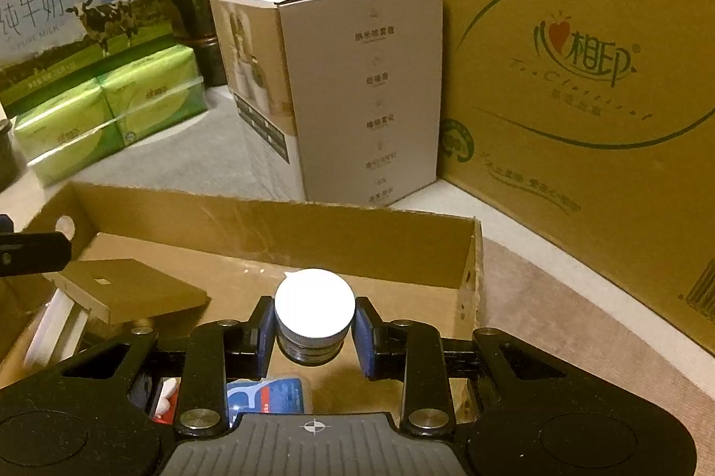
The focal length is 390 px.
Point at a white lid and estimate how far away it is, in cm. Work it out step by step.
Location: (313, 302)
Edge pixels: (275, 308), (354, 308)
Span in pixels = 354 - 275 = 79 px
Real span: about 2.6 cm
Distance from the camera = focal length * real span / span in pixels = 390 * 2.6 / 79 = 12.8 cm
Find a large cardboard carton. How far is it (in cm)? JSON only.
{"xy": [417, 265], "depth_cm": 24.5}
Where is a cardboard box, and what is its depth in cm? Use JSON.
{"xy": [588, 114], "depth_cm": 19.6}
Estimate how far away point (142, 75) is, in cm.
44.4
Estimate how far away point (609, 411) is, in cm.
4.8
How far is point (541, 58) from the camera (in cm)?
20.7
